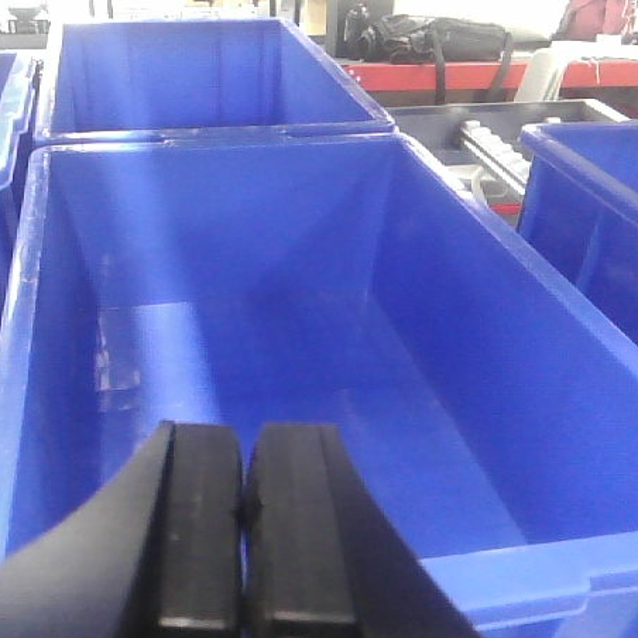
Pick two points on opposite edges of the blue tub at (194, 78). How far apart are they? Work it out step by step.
Real size ≈ 35.4 cm
Opposite edges: (41, 85), (345, 73)
Size in pixels = √((345 - 41)² + (85 - 73)²) = 304 px
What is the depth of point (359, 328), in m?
0.690
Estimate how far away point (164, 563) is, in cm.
8.8
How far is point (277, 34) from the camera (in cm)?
107.5
